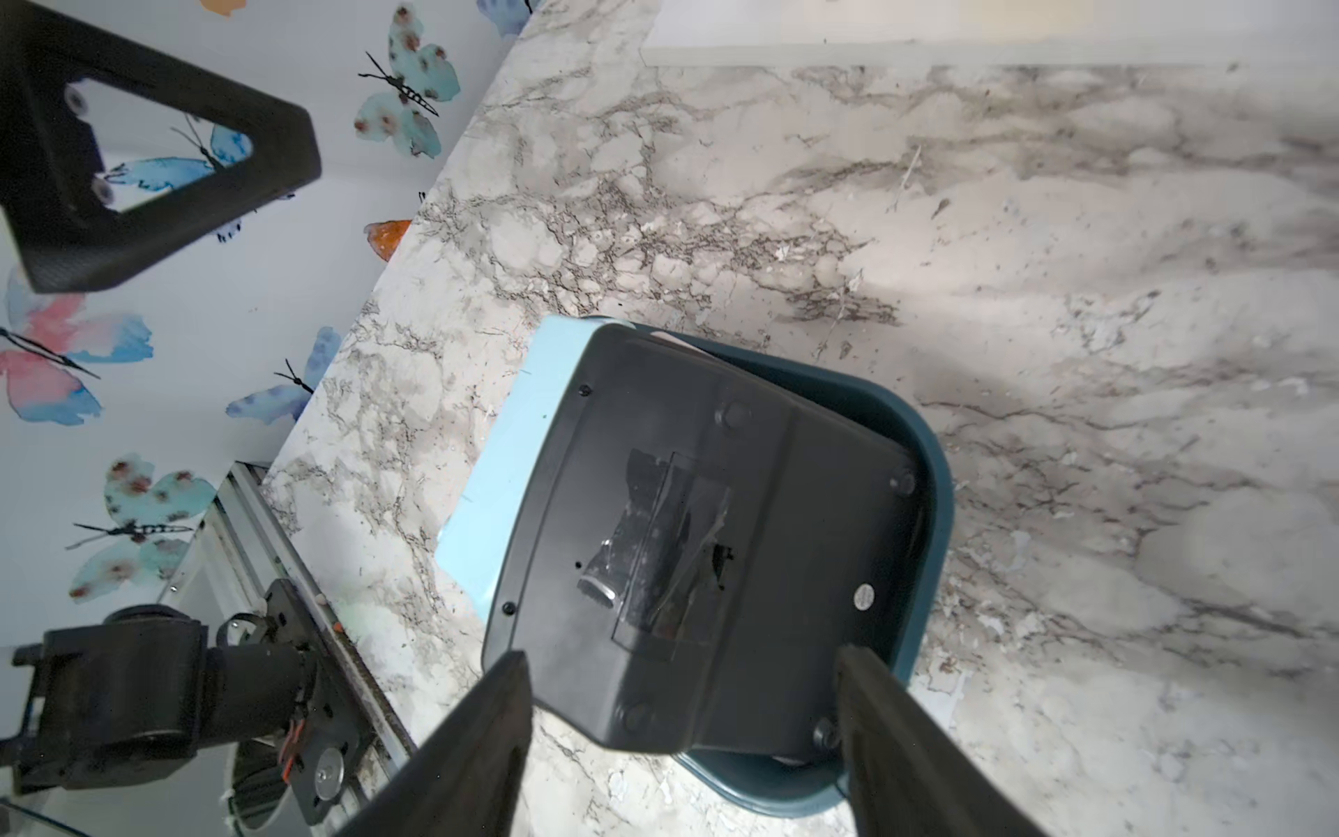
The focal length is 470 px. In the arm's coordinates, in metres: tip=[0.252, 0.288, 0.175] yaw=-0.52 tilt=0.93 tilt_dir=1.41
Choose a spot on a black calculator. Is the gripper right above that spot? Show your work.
Black calculator: at (690, 521)
Going straight down, the gripper lands at: (767, 659)
Gap right in the image: about -0.010 m
Gap up in the image: about 0.037 m
Image right, in the arm's axes = (cos(yaw), sin(yaw)) = (cos(-0.52), sin(-0.52)) = (0.868, -0.497)
Image up, in the arm's axes = (-sin(yaw), cos(yaw)) = (0.497, 0.868)
Move = gap right * image right + gap up * image up = -0.010 * (0.868, -0.497) + 0.037 * (0.497, 0.868) = (0.010, 0.037) m
New position = tip + move = (0.252, 0.288) + (0.010, 0.037) = (0.262, 0.325) m
Distance to move = sqrt(0.010^2 + 0.037^2) = 0.038 m
Lined up (within 0.02 m)? 0.038 >= 0.02, so no
